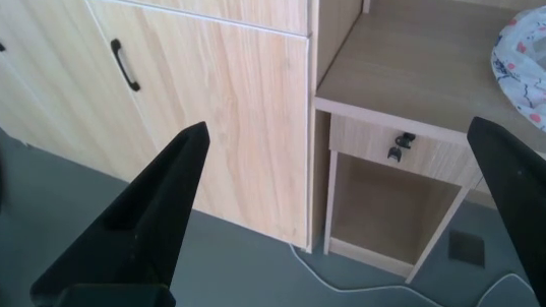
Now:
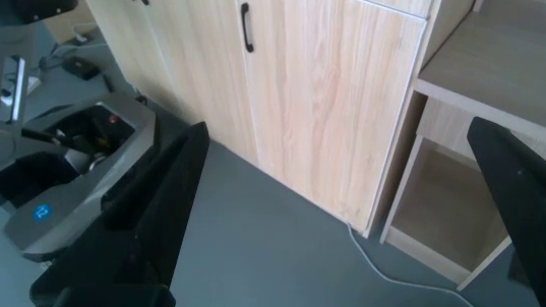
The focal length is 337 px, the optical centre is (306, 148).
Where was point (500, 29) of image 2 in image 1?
[391, 29]
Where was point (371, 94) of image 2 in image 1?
[274, 117]
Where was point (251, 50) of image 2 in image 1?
[137, 88]
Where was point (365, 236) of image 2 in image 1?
[309, 251]
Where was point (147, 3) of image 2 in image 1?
[3, 49]
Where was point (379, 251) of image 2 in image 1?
[325, 264]
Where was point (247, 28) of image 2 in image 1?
[125, 66]
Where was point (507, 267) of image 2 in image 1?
[446, 249]
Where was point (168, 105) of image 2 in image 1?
[67, 155]
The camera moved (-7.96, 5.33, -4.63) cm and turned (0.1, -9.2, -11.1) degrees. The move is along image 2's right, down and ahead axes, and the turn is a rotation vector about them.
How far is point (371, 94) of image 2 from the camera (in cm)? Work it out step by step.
Same point in image 1: (274, 117)
Lens distortion: small
Without the rotation = (274, 117) rotated by (-0.1, 9.2, 11.1) degrees = (334, 117)
Shift in x = 334 − 371 = -37 px
Pixels from centre = 334 − 306 = 28 px
Depth = (focal length × move right − pixels from centre × move ahead) ÷ shift = (337 × (-7.96) − 28 × (-4.63)) ÷ (-37) = (-2682.52 − (-129.64)) ÷ (-37) = -2552.88 ÷ (-37) = 69.0 cm
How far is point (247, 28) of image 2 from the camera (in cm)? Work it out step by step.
Same point in image 1: (125, 66)
Lens distortion: small
Without the rotation = (125, 66) rotated by (-0.1, 9.2, 11.1) degrees = (207, 46)
Shift in x = 207 − 247 = -40 px
Pixels from centre = 207 − 306 = -99 px
Depth = (focal length × move right − pixels from centre × move ahead) ÷ shift = (337 × (-7.96) − (-99) × (-4.63)) ÷ (-40) = (-2682.52 − 458.37) ÷ (-40) = -3140.89 ÷ (-40) = 78.5 cm
